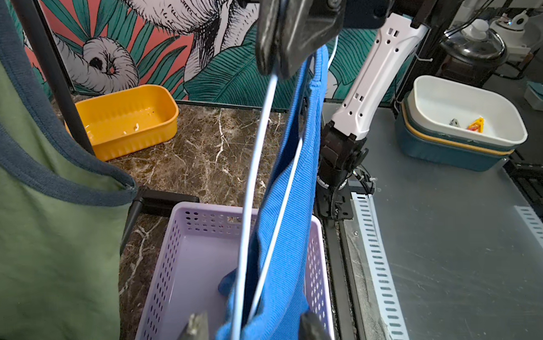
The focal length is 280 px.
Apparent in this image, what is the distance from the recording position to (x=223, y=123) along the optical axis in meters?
0.763

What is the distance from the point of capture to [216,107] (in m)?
0.802

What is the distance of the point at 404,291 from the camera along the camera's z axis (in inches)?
20.64

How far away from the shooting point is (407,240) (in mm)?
594

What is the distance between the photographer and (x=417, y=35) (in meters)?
0.432

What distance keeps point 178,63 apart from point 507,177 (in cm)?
91.2

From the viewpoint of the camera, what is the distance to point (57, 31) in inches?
28.28

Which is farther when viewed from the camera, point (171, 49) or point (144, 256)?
point (171, 49)

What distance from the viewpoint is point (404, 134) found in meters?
0.735

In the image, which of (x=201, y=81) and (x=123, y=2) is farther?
(x=201, y=81)

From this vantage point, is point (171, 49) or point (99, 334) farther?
point (171, 49)

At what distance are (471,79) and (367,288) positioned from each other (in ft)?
2.099

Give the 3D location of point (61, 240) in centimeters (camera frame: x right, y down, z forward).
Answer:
(-18.5, 5.8, 23.3)

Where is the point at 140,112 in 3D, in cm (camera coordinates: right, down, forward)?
(-35.7, -14.5, 72.9)

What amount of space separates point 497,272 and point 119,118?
35.27 inches

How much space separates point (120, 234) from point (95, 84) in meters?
0.732

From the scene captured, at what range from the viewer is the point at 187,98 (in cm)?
87.3

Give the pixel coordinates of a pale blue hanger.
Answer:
[258, 146]
